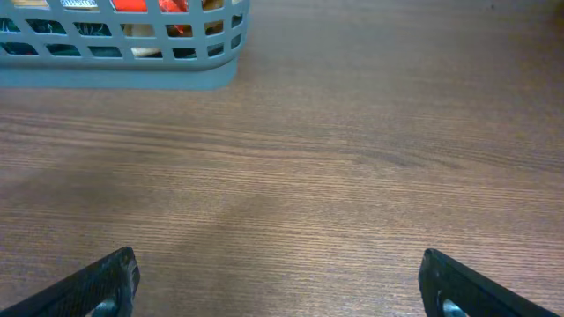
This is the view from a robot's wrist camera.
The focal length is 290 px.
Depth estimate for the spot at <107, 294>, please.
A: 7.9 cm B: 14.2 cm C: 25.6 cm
A
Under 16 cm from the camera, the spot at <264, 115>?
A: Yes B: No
B
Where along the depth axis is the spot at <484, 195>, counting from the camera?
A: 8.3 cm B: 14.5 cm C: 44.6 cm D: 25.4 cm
D
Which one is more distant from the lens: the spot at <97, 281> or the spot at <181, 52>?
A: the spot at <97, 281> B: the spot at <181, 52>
B
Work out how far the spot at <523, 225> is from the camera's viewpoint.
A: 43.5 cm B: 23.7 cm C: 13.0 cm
B
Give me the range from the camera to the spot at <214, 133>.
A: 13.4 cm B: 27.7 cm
B
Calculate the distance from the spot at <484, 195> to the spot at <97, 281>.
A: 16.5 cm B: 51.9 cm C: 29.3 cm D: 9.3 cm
C
